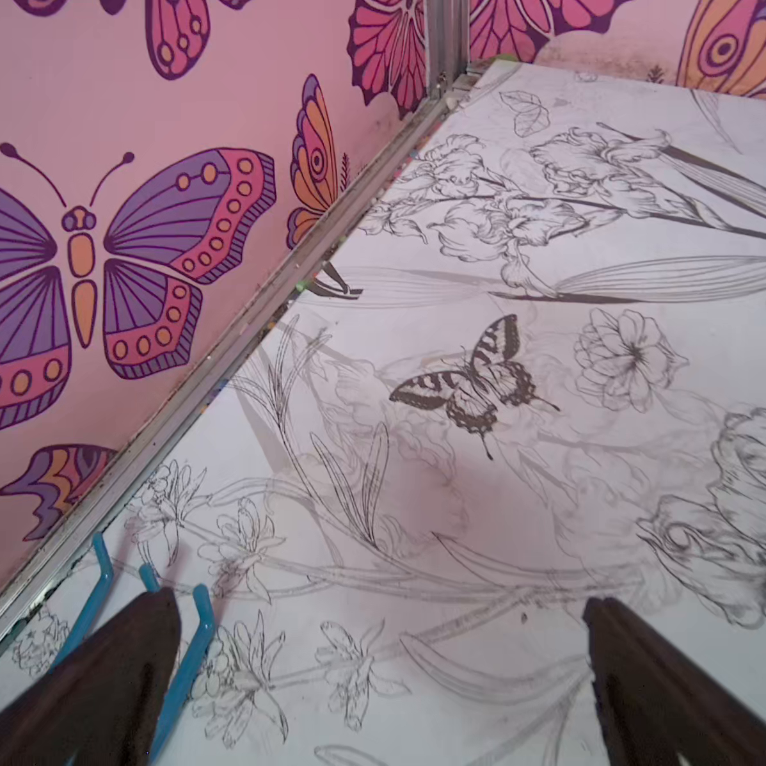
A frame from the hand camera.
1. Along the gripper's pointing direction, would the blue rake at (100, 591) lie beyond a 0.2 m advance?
No
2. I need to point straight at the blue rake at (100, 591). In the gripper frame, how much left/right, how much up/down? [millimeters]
Left 144 mm and down 105 mm
